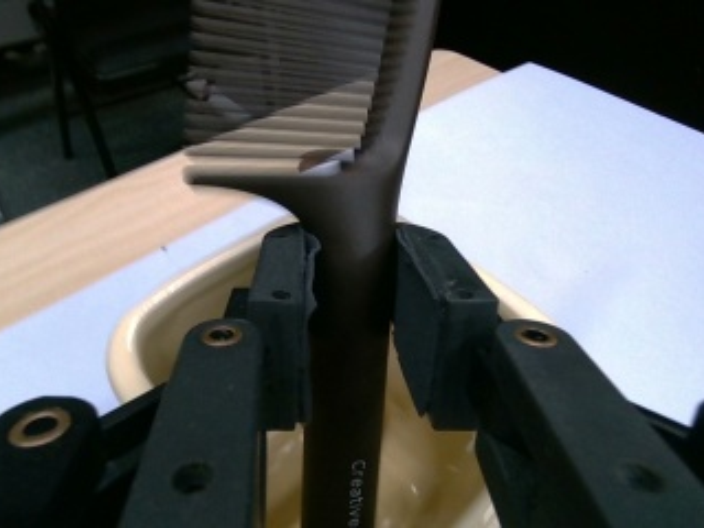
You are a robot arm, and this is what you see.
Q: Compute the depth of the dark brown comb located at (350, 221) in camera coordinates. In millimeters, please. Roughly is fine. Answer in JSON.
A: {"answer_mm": 100}
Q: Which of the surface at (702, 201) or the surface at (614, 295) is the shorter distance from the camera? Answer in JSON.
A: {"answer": "surface at (614, 295)"}
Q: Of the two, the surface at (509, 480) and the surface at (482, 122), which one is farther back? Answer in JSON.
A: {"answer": "surface at (482, 122)"}
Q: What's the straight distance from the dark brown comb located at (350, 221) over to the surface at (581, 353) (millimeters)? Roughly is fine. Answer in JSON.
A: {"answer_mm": 49}
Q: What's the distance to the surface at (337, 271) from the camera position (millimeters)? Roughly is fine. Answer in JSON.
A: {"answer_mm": 101}
